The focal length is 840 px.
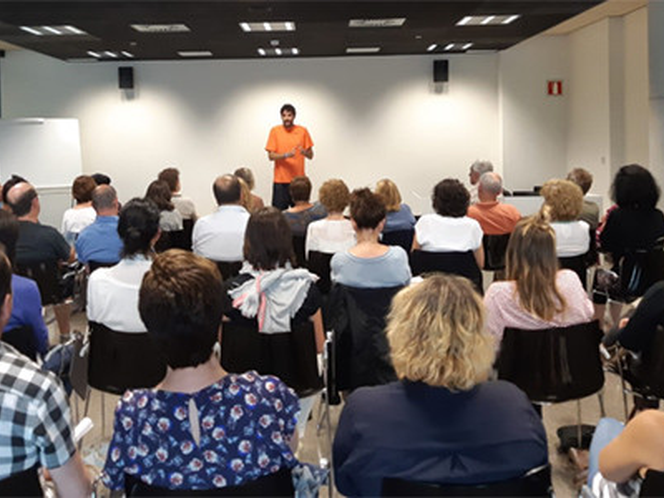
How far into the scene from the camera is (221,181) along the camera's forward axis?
240 inches

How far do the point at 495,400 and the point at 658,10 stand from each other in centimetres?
817

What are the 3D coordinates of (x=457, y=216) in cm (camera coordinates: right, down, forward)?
(85, -22, 581)

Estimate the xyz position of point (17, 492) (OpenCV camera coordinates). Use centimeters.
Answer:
(-75, 58, 195)

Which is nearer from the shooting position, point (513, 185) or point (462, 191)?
point (462, 191)

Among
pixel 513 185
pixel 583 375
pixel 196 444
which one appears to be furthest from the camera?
pixel 513 185

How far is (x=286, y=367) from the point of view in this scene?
376 cm

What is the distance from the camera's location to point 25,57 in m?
13.9

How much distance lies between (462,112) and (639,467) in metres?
12.9

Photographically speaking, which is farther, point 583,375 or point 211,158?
point 211,158

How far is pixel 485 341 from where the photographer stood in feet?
7.57

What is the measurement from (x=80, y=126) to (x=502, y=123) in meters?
7.18

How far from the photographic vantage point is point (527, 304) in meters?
3.81

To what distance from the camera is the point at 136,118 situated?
14346 mm

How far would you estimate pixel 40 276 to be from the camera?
18.5 ft

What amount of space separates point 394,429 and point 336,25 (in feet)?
28.7

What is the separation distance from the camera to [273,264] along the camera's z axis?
12.8 feet

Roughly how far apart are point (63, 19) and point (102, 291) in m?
6.14

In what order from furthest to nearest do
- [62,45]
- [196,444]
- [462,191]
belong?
1. [62,45]
2. [462,191]
3. [196,444]

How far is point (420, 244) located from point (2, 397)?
412 centimetres

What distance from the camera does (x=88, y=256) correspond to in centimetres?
559

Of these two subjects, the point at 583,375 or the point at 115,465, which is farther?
the point at 583,375

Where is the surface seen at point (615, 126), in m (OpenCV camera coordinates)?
(4.00, -1.73, 12.24)
